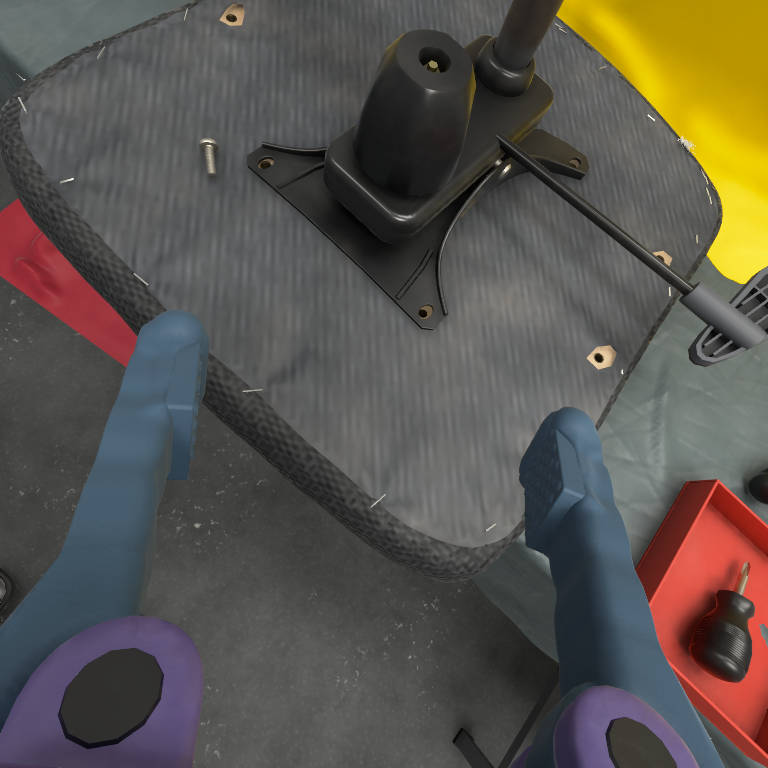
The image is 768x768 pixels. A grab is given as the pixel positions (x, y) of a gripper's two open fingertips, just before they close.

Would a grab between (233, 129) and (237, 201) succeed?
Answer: No

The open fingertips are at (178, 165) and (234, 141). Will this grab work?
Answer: Yes

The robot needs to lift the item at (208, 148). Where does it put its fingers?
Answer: [[209, 121], [214, 206]]

